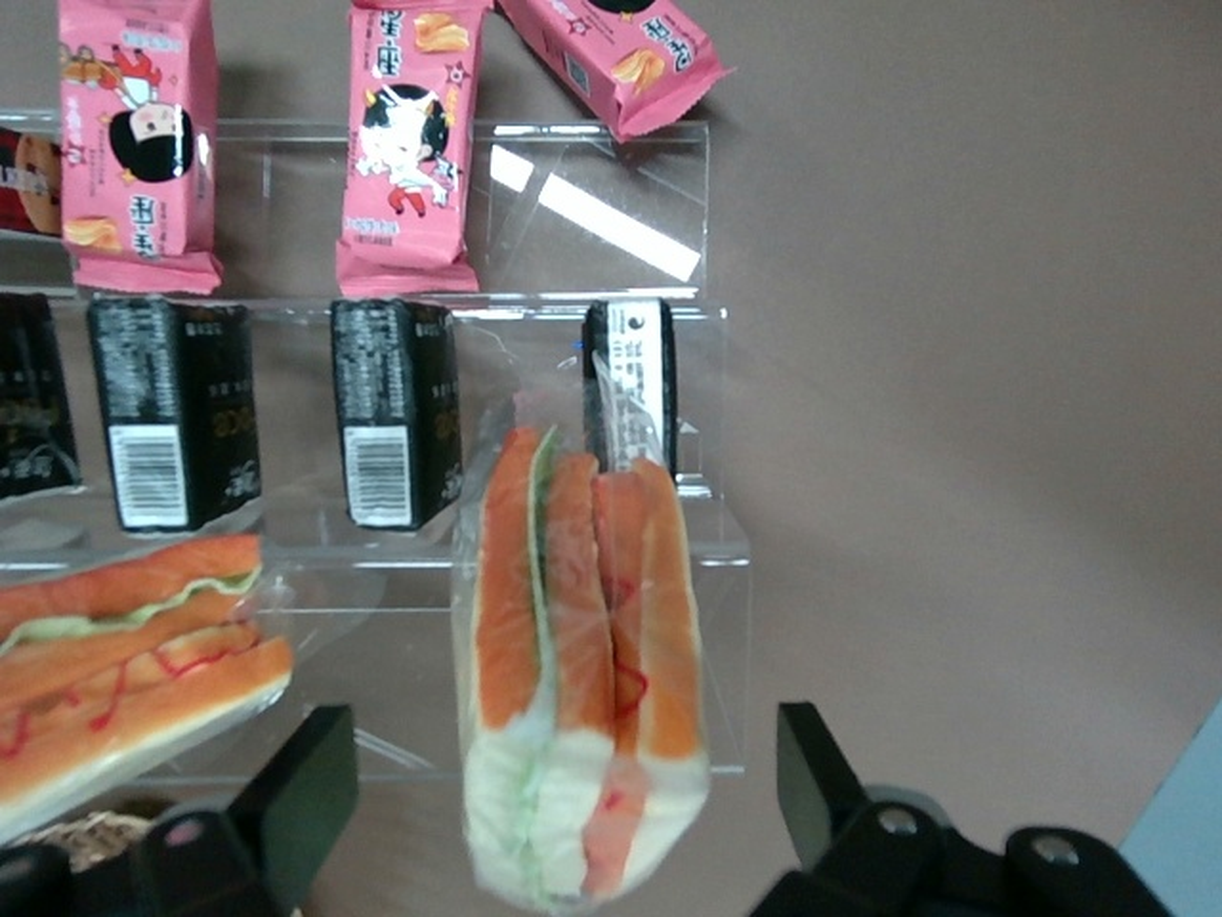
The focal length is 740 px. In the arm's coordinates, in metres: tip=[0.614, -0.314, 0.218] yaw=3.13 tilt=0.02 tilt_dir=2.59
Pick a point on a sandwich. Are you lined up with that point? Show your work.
Sandwich: at (573, 669)
Spot straight below the gripper: (573, 712)
Offset right in the picture ≈ 0.002 m
Offset up in the picture ≈ 0.017 m
Picture right, in the arm's axes = (cos(yaw), sin(yaw)) = (cos(3.13), sin(3.13)) = (-1.000, 0.012)
Picture up, in the arm's axes = (-sin(yaw), cos(yaw)) = (-0.012, -1.000)
Move = offset right × picture right + offset up × picture up = 0.002 × (-1.000, 0.012) + 0.017 × (-0.012, -1.000) = (-0.002, -0.017) m
Target = tip + move = (0.614, -0.314) + (-0.002, -0.017) = (0.612, -0.331) m
Distance to move = √((-0.002)² + (-0.017)²) = 0.017 m
Lined up (within 0.02 m)? 0.017 < 0.02, so yes
